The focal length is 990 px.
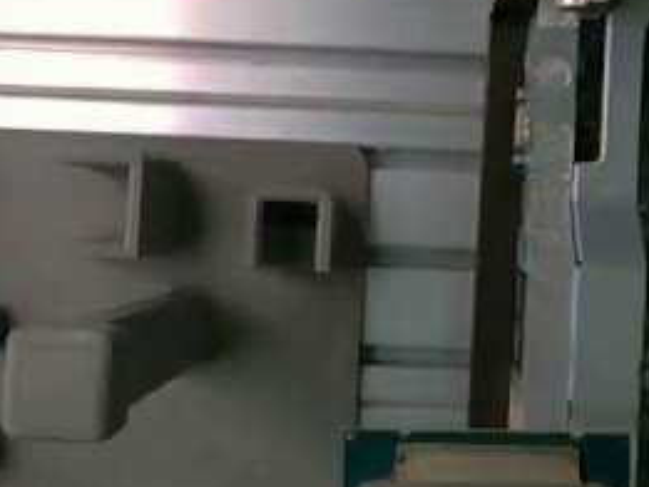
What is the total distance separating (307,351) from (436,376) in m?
0.053

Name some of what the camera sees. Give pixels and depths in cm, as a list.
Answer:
- grey plastic tray [8,187]: 41.0 cm

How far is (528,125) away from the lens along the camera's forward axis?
0.357 m

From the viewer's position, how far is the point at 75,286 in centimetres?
40.8

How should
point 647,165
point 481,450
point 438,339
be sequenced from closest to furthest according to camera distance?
point 481,450 < point 647,165 < point 438,339

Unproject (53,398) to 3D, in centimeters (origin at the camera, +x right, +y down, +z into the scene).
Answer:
(-6.9, 3.9, 26.5)

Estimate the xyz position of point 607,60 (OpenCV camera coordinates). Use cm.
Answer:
(7.1, -4.6, 24.0)

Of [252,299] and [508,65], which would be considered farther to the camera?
[252,299]

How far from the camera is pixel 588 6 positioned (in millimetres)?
232

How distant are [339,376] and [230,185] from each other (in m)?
0.088

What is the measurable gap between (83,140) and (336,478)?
0.555 feet

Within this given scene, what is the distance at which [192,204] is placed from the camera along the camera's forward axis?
403 mm

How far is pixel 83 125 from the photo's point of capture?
1.355 feet

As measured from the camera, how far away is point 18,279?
16.14 inches

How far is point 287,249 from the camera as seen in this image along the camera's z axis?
388 millimetres

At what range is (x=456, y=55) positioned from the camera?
1.303 feet

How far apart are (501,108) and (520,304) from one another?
7.6 cm

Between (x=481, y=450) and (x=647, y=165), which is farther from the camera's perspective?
(x=647, y=165)
